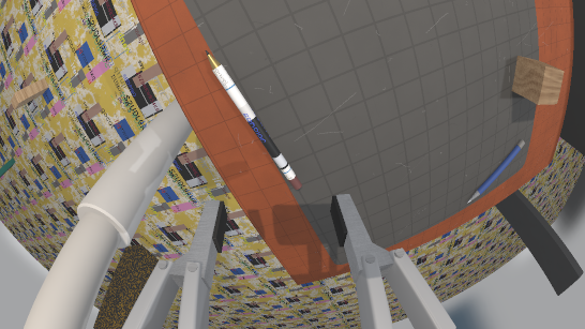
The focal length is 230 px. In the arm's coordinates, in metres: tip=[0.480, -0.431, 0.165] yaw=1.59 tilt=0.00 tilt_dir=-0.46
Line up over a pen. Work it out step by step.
Pen: pixel (253, 120)
Spot straight below the gripper: (275, 141)
Offset right in the image: about -0.017 m
Offset up in the image: about 0.025 m
Image right, in the arm's axes = (cos(yaw), sin(yaw)) = (cos(1.59), sin(1.59)) = (-0.019, 1.000)
Image up, in the arm's axes = (-sin(yaw), cos(yaw)) = (-1.000, -0.019)
Move = offset right * image right + offset up * image up = -0.017 * (-0.019, 1.000) + 0.025 * (-1.000, -0.019) = (-0.025, -0.017) m
Target = tip + move = (0.480, -0.431) + (-0.025, -0.017) = (0.455, -0.448) m
Distance to move = sqrt((-0.025)^2 + (-0.017)^2) = 0.030 m
Already lined up (within 0.02 m)? 0.030 >= 0.02, so no
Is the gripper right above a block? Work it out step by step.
Block: pixel (528, 81)
Spot straight below the gripper: (275, 141)
Offset right in the image: about 0.291 m
Offset up in the image: about 0.077 m
Image right, in the arm's axes = (cos(yaw), sin(yaw)) = (cos(1.59), sin(1.59)) = (-0.019, 1.000)
Image up, in the arm's axes = (-sin(yaw), cos(yaw)) = (-1.000, -0.019)
Move = offset right * image right + offset up * image up = 0.291 * (-0.019, 1.000) + 0.077 * (-1.000, -0.019) = (-0.083, 0.290) m
Target = tip + move = (0.480, -0.431) + (-0.083, 0.290) = (0.397, -0.141) m
Distance to move = sqrt((-0.083)^2 + 0.290^2) = 0.302 m
Lined up (within 0.02 m)? 0.302 >= 0.02, so no
